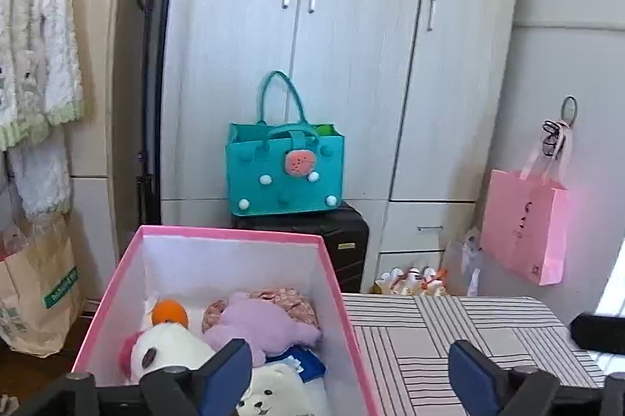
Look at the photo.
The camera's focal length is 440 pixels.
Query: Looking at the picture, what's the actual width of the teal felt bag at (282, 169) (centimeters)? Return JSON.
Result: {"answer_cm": 28.4}
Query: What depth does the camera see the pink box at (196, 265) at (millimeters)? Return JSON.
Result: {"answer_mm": 471}
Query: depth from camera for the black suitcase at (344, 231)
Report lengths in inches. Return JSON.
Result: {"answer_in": 44.7}
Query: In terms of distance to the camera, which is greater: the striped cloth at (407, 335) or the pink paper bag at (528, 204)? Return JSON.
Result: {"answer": "pink paper bag"}
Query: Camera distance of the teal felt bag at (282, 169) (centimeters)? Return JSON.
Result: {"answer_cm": 104.8}
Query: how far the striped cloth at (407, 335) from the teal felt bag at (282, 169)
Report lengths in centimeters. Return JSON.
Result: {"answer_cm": 63.9}
